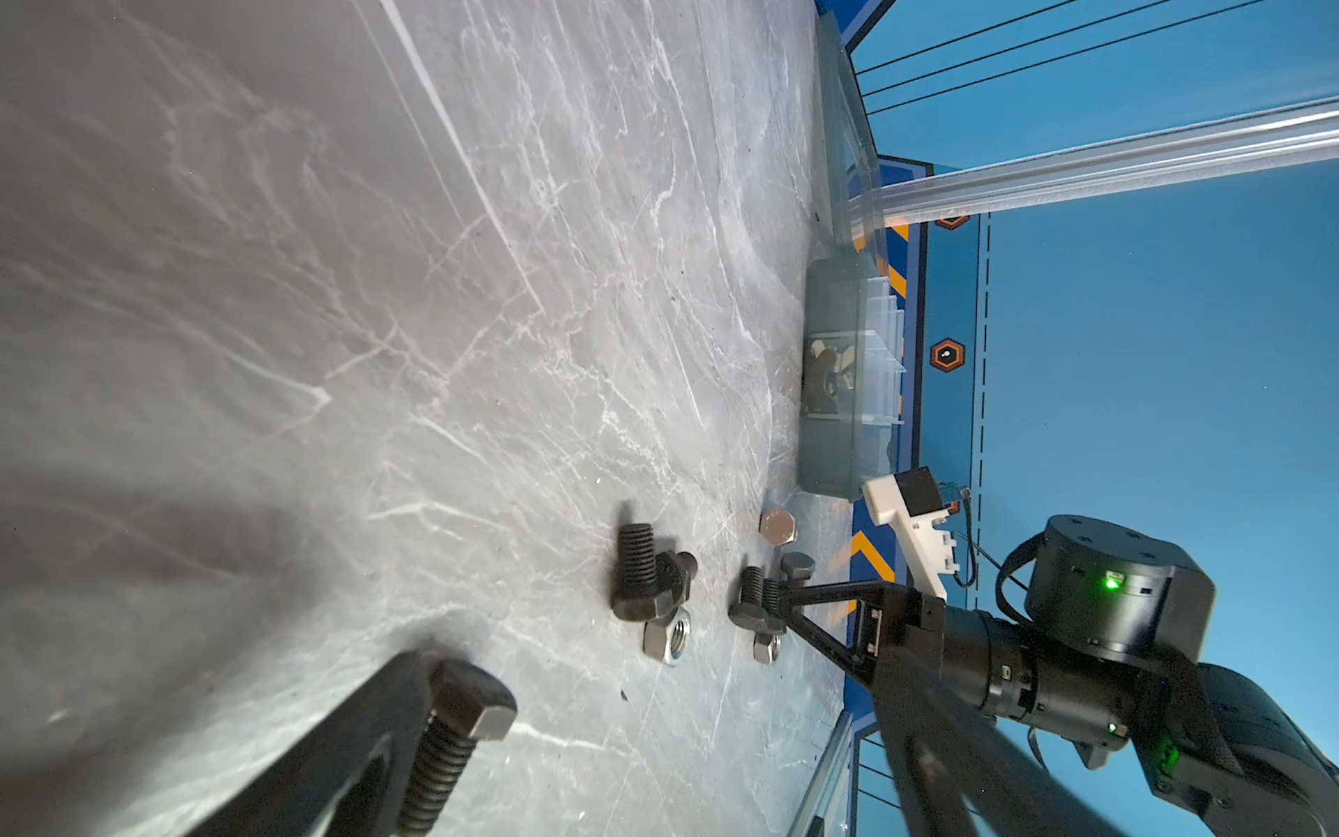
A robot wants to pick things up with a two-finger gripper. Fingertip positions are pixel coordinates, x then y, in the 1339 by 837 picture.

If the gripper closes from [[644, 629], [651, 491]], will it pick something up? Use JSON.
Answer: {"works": true}

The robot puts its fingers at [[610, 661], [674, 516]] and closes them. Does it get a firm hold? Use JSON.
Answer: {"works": true}

